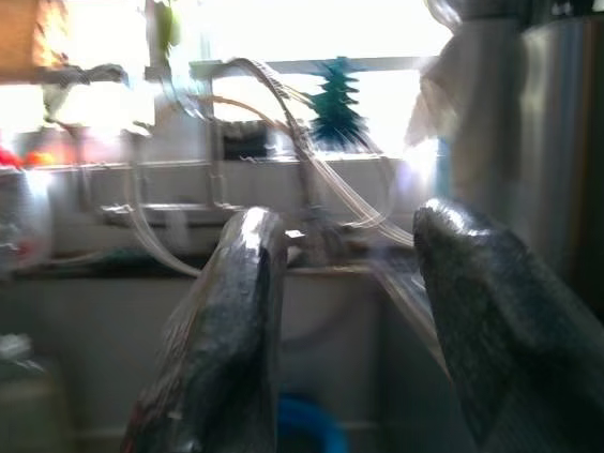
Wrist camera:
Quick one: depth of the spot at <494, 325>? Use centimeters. Its depth is about 6.3 cm.
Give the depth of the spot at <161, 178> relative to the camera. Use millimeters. It's 558 mm away.
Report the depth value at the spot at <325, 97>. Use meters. Its depth is about 0.389 m.
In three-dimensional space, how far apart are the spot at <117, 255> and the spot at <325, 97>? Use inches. Roughly 12.5 in.
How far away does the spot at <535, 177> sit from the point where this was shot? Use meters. 0.346 m.
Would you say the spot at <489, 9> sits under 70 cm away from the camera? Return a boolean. True
